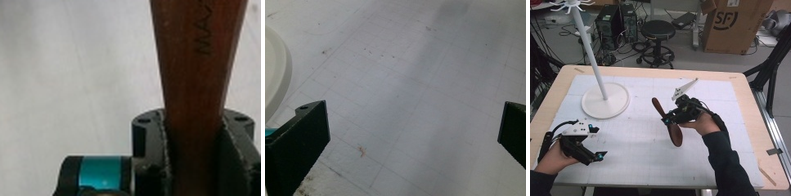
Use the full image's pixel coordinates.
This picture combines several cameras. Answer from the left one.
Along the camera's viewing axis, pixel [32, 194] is 25.0 cm out.
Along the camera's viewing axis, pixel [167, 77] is 8.3 cm out.
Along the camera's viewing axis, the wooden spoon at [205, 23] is 7.5 cm out.
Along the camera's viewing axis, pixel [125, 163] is 8.5 cm out.
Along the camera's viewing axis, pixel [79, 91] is 28.1 cm out.
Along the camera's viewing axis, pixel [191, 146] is 9.1 cm out.
